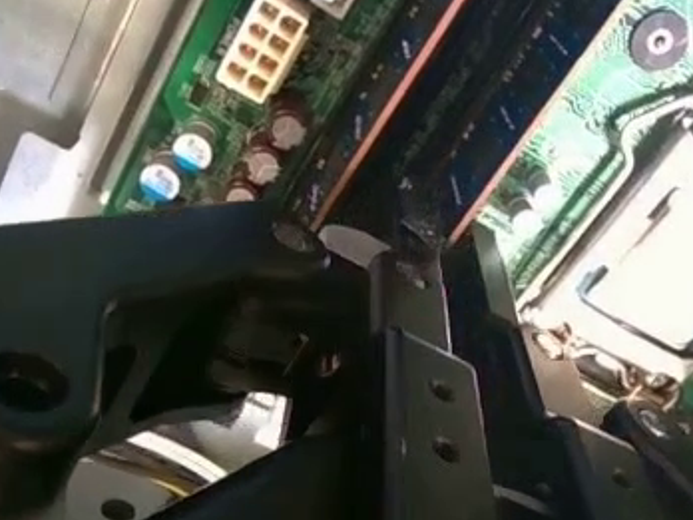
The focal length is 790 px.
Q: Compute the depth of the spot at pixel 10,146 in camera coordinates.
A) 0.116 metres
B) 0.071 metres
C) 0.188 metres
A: C) 0.188 metres
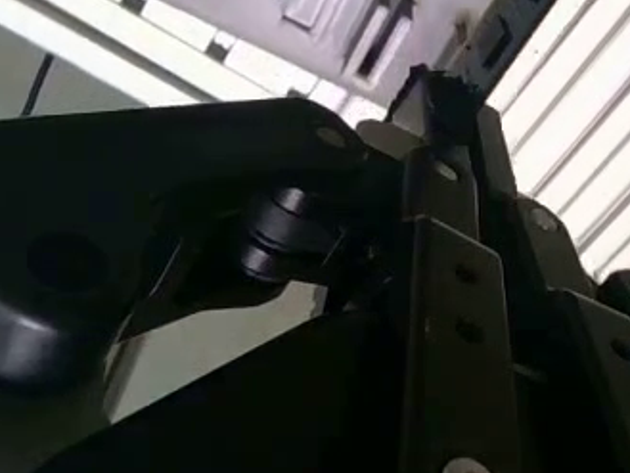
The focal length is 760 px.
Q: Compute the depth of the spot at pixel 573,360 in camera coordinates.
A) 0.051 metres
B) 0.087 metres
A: B) 0.087 metres
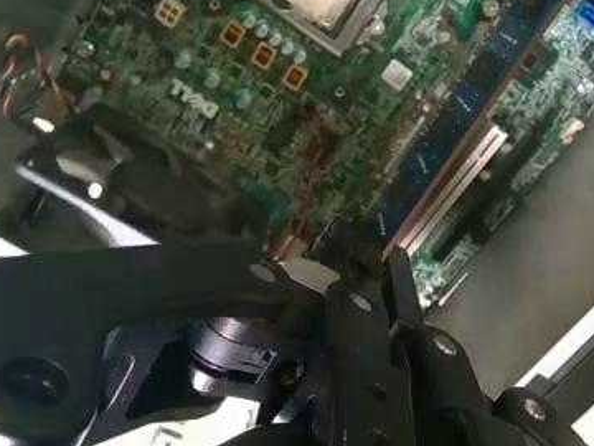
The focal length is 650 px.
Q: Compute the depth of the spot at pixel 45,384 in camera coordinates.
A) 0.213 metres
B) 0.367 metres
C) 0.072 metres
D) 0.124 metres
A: C) 0.072 metres
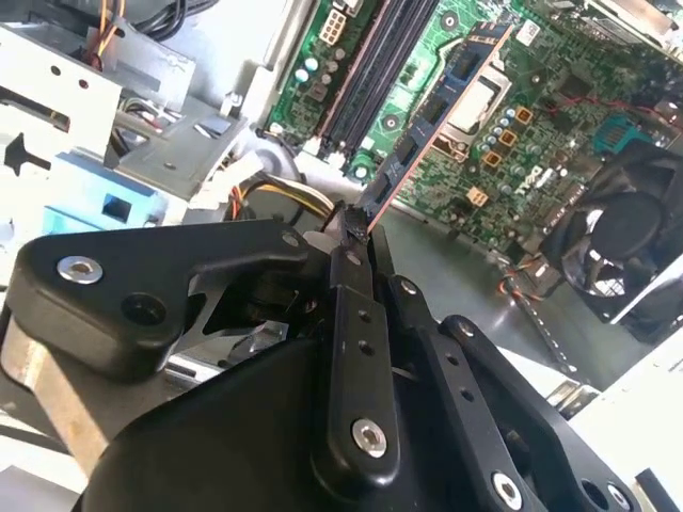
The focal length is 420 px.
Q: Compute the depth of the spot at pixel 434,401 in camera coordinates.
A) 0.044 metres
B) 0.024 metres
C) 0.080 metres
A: C) 0.080 metres
